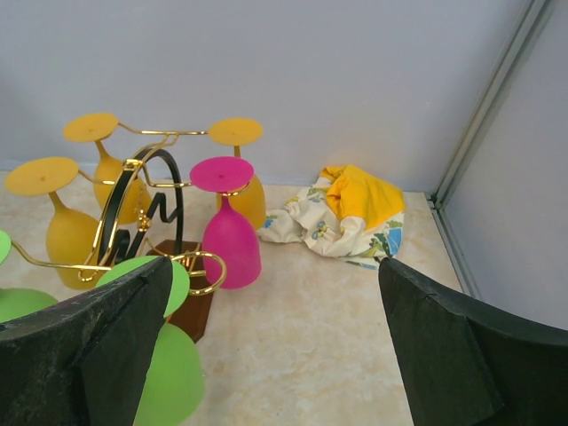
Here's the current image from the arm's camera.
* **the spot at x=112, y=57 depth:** 0.643 metres
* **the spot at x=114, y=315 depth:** 0.099 metres
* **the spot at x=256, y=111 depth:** 0.719 metres
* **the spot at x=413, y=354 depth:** 0.112 metres
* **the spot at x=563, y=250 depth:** 0.495 metres
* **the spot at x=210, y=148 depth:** 0.782 metres
